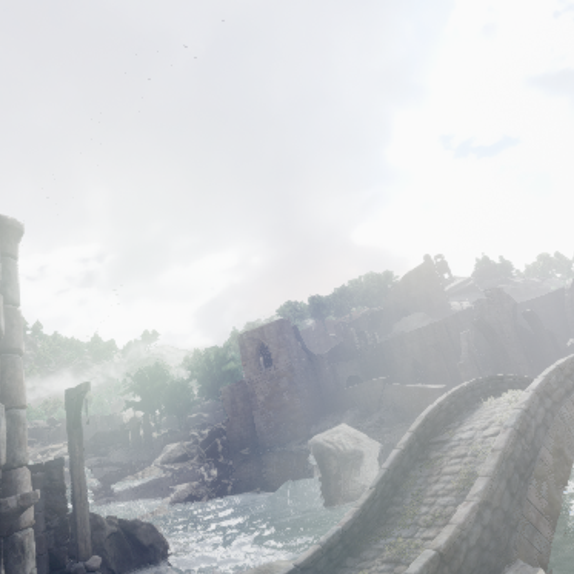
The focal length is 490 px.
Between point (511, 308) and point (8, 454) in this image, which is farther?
point (511, 308)

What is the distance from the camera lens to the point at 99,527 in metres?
18.9

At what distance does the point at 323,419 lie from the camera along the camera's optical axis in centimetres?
4921

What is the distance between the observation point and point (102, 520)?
19.0 metres

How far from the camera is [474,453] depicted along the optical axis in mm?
13477

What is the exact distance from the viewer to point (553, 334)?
40361 millimetres

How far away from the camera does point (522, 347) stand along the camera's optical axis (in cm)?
3843

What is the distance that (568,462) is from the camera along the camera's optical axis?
12.5 metres

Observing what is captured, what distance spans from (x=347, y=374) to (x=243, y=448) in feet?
43.6

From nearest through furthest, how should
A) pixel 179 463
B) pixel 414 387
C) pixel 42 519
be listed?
pixel 42 519 → pixel 414 387 → pixel 179 463

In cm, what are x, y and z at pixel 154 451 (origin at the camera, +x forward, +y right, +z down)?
(7190, -1828, 2214)

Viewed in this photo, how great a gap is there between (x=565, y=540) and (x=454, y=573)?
28.9 ft

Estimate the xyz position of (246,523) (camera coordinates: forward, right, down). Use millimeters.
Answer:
(30308, -2280, 13229)

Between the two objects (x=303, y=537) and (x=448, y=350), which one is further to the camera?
(x=448, y=350)

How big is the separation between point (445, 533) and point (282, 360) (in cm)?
4102

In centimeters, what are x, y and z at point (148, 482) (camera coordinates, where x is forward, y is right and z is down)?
(5040, -1330, 1832)

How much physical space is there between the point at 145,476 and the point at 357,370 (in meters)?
24.0

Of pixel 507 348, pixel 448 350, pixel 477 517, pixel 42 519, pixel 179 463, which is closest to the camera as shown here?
pixel 477 517

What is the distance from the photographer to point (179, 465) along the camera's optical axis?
56.4m

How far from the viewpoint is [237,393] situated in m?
55.6

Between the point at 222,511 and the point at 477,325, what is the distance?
22.3 m

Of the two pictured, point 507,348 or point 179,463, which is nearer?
point 507,348

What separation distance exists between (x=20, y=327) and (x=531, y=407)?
37.7ft
